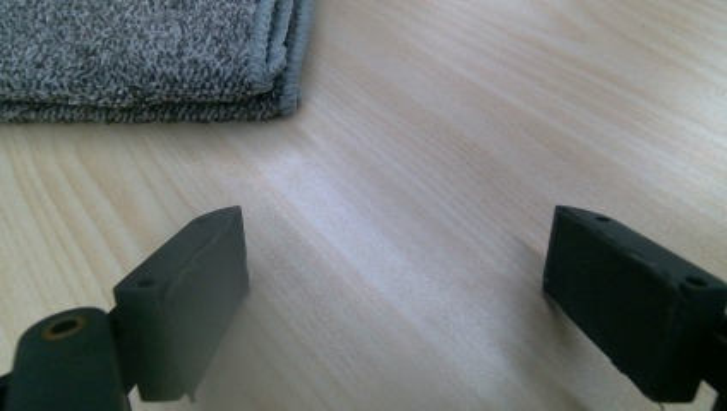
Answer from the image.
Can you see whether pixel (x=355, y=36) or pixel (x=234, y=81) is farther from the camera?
pixel (x=355, y=36)
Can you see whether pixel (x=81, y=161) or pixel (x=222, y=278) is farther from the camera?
pixel (x=81, y=161)
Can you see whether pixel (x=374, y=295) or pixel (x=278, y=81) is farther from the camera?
pixel (x=278, y=81)
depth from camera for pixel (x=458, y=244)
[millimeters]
approximately 106 mm
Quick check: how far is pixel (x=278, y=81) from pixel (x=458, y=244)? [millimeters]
approximately 77 mm
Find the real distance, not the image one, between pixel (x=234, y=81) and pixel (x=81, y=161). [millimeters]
approximately 60 mm
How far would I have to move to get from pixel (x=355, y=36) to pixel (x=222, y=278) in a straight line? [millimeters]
approximately 114 mm
